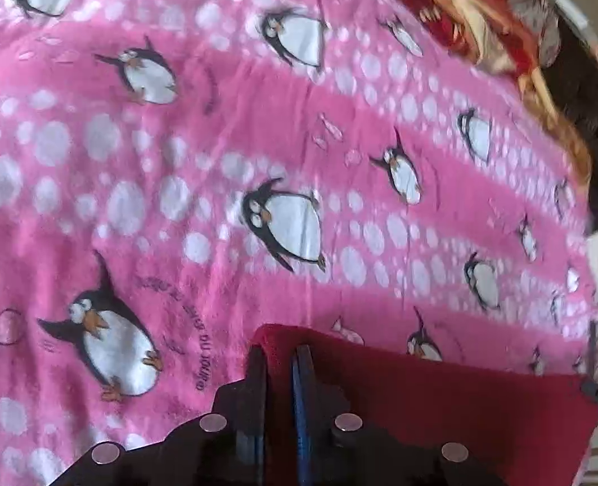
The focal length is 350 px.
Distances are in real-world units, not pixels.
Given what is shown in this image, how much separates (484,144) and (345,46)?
0.167m

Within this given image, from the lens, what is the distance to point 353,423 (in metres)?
0.078

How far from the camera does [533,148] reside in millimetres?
334

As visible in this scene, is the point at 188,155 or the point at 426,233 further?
the point at 426,233

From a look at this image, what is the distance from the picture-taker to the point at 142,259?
0.455ft

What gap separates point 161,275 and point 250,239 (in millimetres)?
49

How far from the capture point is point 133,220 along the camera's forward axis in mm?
140

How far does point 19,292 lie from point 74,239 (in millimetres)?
32

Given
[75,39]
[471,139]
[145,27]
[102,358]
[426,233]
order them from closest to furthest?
[102,358] < [75,39] < [145,27] < [426,233] < [471,139]

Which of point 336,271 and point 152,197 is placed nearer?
point 152,197

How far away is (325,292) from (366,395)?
0.065m

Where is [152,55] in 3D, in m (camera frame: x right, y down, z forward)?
(-0.080, -0.108, 0.164)

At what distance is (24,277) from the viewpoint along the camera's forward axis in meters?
0.105

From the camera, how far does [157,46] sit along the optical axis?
0.549ft

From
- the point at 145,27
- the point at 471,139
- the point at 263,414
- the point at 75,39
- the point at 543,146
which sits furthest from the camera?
the point at 543,146

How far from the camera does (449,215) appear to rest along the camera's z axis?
269mm

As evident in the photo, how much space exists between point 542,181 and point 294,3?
329 millimetres

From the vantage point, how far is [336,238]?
0.203 metres

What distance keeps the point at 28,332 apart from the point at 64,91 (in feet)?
0.368

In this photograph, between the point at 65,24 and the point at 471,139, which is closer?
the point at 65,24

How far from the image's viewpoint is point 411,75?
0.254 meters

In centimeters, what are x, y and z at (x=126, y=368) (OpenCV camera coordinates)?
(-7.0, 5.0, 12.2)

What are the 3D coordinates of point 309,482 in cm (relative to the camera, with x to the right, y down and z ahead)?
(0.3, 5.0, 6.1)
